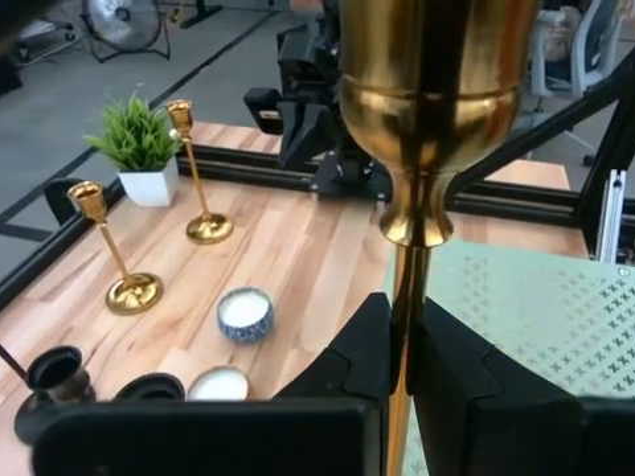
<question>Give me the depth of the spot at x=93, y=119. In metres, please. Roughly is fine. Format: JSON</question>
<answer>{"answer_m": 3.13}</answer>
<question>Distance of the spot at x=127, y=165 from the lens? In metres, please. Roughly is fine. Format: JSON</question>
<answer>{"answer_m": 0.68}</answer>
<question>Let me know whether the spot at x=131, y=25 is farther from the camera than 6 meters. Format: JSON</question>
<answer>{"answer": false}</answer>
